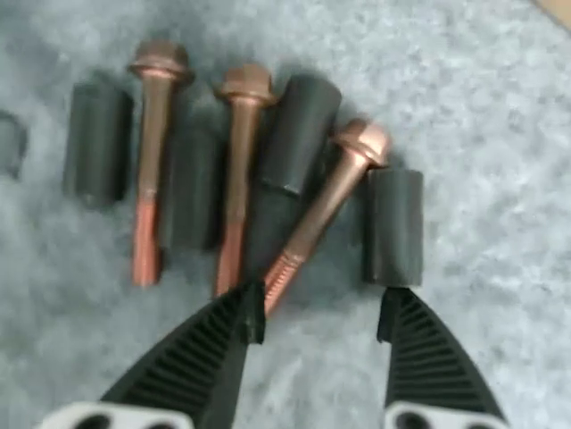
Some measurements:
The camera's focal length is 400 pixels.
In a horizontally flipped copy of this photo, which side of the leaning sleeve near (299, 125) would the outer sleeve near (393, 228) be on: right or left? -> Left
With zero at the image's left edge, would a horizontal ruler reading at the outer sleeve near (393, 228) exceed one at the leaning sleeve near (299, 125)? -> Yes
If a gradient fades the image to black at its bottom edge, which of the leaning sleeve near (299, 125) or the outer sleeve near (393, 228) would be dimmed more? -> The outer sleeve
